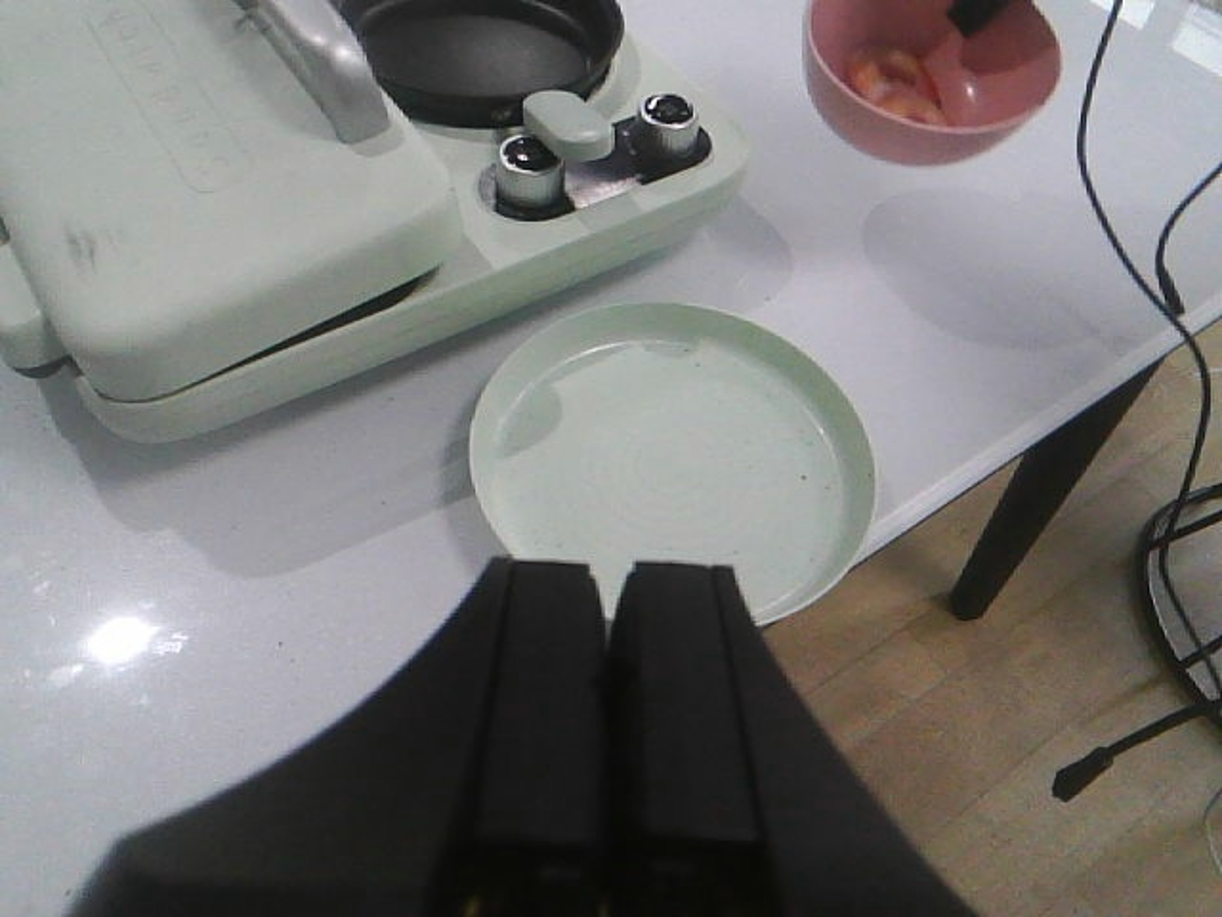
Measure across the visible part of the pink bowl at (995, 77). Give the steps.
True span ≈ 12.3 cm
Edges: (808, 82), (1056, 82)
Span in the image = 1056 - 808 = 248 px
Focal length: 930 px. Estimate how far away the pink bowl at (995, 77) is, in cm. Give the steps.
Depth = focal length × true span / span in the image = 930 × 12.3 / 248 = 46.1 cm
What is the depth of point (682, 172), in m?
0.489
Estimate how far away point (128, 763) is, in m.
0.342
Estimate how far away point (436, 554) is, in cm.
40.4
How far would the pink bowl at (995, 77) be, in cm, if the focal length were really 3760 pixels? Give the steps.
Depth = focal length × true span / span in the image = 3760 × 12.3 / 248 = 186.5 cm
